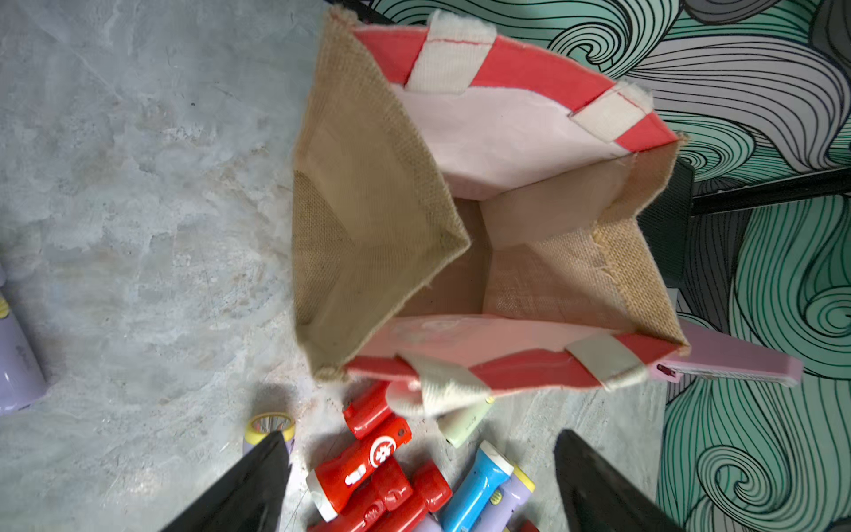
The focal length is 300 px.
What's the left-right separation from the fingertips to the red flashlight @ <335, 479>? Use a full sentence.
The sideways correction needed to align the end effector with the red flashlight @ <335, 479> is 0.09 m to the left.

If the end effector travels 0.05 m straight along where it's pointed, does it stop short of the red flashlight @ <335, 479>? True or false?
true

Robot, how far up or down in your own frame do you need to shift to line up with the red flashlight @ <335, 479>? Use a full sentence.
On the wrist cam picture, the red flashlight @ <335, 479> is away from where the fingers aim, vertically, by 0.23 m down.

